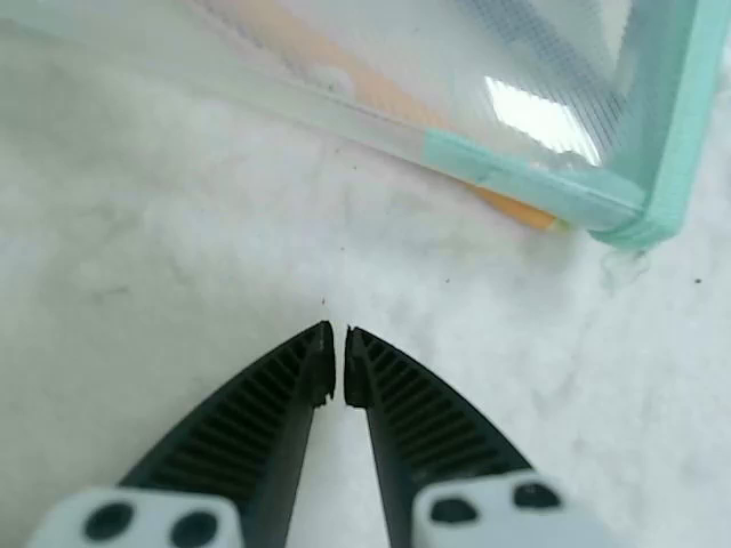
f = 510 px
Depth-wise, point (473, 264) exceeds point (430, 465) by 0.08 metres.
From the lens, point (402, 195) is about 0.17 metres away.
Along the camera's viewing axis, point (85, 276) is 0.15 metres out.
